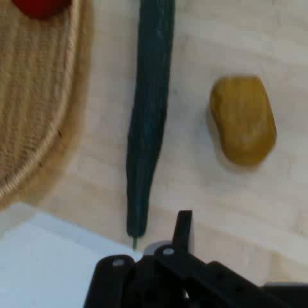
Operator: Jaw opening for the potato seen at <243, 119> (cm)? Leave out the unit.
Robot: 5.3
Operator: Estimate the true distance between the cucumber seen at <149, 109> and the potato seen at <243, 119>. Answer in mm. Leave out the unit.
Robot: 95
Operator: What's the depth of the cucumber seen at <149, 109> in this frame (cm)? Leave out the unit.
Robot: 38.3
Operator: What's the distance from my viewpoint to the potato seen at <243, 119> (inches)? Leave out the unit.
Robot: 14.0
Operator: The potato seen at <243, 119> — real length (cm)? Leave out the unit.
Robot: 9.0
